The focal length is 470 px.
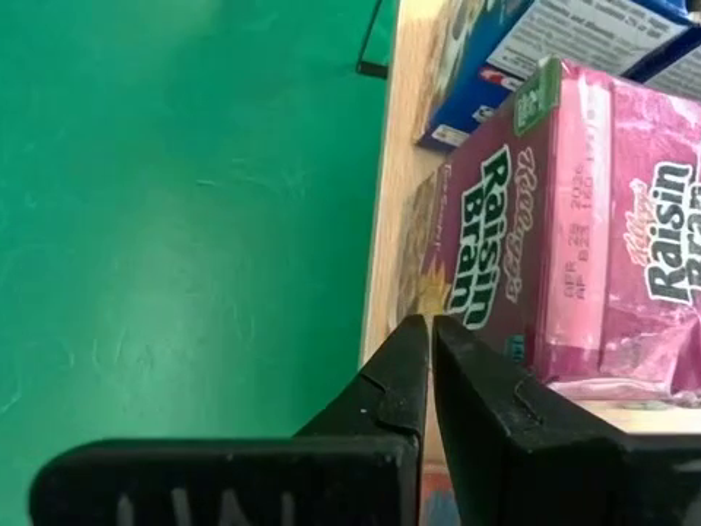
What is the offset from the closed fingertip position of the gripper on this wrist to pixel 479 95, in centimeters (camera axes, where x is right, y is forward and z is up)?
(2.5, 5.6, 7.7)

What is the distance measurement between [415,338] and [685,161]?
7.2cm

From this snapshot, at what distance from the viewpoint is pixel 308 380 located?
0.339 m

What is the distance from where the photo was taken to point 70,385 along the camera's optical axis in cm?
31.4

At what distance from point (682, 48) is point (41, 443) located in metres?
0.375

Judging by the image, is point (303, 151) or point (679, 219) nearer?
point (679, 219)

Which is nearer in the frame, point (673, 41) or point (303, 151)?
point (673, 41)

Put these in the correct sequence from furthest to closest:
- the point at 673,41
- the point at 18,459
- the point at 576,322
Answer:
the point at 18,459
the point at 673,41
the point at 576,322

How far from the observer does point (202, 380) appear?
0.327 meters

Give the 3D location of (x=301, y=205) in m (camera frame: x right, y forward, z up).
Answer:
(-0.035, 0.357, 0.043)

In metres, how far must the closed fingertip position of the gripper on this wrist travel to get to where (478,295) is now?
0.018

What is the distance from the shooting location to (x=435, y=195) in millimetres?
165

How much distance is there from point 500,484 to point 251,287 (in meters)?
0.296

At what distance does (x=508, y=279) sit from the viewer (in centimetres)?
10.2

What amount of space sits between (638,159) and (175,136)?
32.2 centimetres

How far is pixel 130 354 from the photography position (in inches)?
12.68

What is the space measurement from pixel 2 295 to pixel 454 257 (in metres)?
0.306

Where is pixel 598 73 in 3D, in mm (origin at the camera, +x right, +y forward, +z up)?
(53, 96, 40)

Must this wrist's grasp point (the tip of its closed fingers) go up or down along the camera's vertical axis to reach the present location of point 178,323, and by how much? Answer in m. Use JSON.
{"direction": "down", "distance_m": 0.023}

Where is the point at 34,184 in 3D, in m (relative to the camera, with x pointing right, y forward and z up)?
(-0.206, 0.329, 0.051)

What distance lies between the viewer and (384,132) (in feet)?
0.722

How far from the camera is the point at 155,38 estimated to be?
35.8 cm

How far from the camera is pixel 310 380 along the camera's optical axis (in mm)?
339

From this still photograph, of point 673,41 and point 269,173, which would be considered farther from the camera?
point 269,173

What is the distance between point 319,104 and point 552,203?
310 millimetres

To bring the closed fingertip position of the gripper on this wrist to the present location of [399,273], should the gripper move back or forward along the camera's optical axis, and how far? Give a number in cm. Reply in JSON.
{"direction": "forward", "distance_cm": 10.0}

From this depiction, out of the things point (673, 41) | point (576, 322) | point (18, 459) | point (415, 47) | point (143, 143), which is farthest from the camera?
point (143, 143)
